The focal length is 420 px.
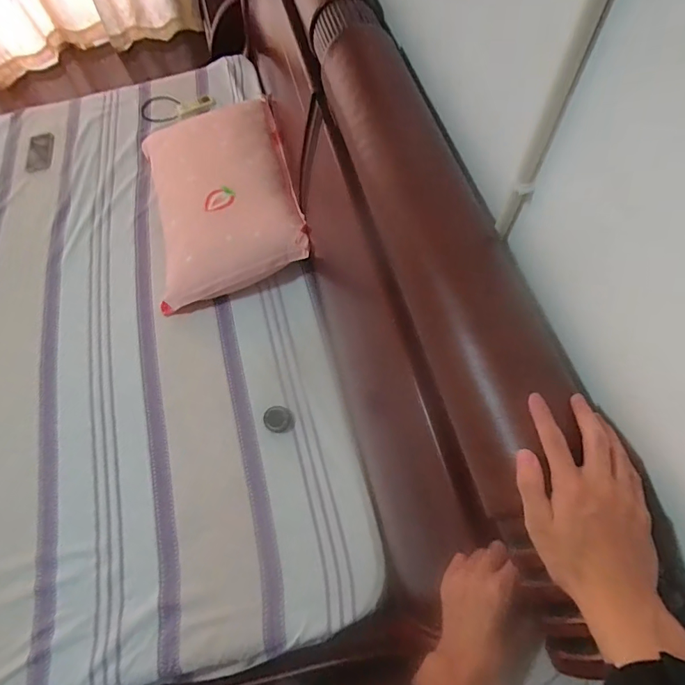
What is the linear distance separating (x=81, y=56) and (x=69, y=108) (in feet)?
3.470

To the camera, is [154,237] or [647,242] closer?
[647,242]

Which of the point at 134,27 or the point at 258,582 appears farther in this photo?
the point at 134,27

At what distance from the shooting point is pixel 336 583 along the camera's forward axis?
0.826m

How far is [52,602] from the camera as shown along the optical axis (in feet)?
2.720

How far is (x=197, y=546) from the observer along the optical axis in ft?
2.877

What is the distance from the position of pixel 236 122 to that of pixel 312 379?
2.553 feet

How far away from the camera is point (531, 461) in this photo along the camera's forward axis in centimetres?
36.2

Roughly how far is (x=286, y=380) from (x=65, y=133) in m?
1.143

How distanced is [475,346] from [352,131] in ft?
1.236

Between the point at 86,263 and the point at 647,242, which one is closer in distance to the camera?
the point at 647,242

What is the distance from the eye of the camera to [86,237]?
46.94 inches

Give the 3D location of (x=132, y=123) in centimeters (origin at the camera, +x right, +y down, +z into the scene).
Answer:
(-66.9, -69.8, 135.2)

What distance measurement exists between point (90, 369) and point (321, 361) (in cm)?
56.4

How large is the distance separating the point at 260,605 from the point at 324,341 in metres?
0.572

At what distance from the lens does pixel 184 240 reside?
105.8cm

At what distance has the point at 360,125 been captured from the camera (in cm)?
60.6

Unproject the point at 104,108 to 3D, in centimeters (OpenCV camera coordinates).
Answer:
(-79.6, -78.2, 141.5)

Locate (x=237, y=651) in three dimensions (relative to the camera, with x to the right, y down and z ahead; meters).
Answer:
(-0.197, 0.581, 0.797)

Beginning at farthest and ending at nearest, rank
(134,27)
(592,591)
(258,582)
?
(134,27)
(258,582)
(592,591)

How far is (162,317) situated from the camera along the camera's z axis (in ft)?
3.519

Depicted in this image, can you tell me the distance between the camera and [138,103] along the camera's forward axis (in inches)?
54.71

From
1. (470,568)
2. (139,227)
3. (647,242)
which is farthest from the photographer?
(139,227)
